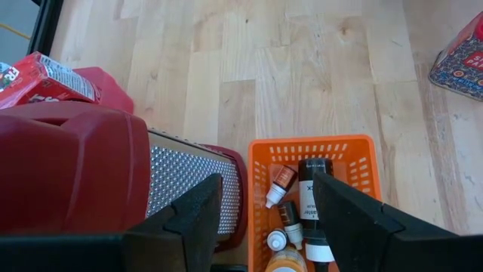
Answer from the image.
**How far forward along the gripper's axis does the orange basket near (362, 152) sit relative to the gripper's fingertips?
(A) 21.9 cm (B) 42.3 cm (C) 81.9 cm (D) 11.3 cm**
(D) 11.3 cm

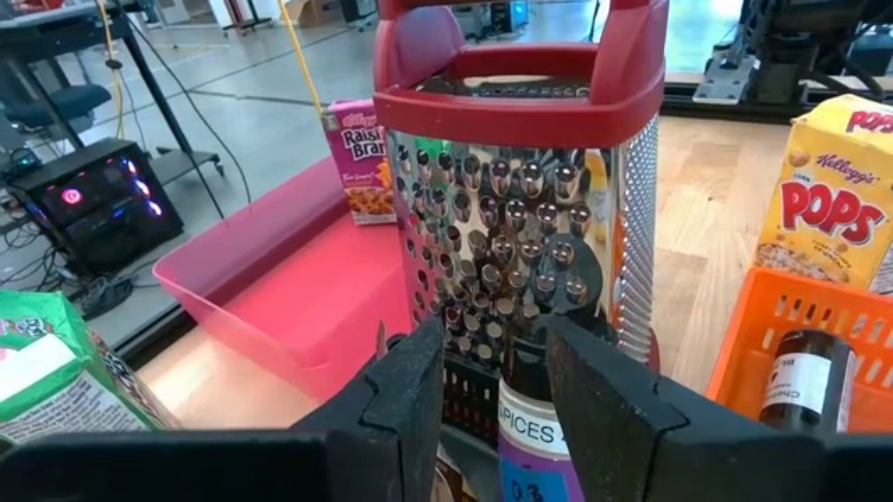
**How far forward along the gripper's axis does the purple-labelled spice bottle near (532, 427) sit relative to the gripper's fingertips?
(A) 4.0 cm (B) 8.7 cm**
(A) 4.0 cm

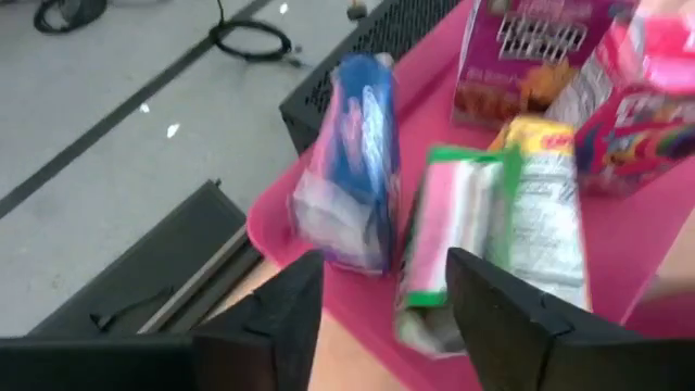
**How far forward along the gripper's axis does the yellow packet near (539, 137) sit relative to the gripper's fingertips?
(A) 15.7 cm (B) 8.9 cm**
(B) 8.9 cm

